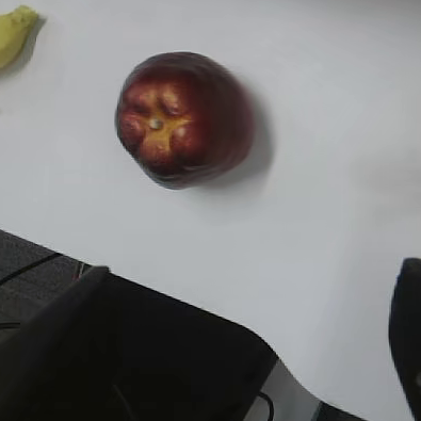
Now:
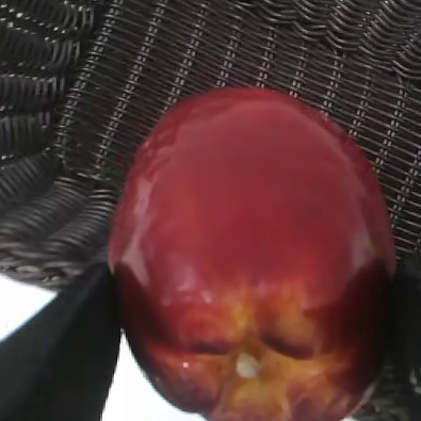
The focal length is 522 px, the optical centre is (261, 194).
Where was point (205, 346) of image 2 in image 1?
moved
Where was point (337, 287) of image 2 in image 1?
moved
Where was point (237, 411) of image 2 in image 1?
moved
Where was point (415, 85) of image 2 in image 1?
out of view
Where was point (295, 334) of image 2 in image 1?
moved
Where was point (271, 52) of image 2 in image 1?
out of view
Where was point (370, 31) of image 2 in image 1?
out of view
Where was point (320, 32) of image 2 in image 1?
out of view
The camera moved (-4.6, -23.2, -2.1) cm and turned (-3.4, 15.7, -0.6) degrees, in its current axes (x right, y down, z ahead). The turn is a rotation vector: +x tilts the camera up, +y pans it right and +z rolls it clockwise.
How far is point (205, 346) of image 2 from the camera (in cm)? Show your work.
Same point in image 1: it moved, so can't triangulate
Estimated depth: about 9.6 cm
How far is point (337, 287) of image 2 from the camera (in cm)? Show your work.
Same point in image 1: it moved, so can't triangulate
Estimated depth: about 9.9 cm
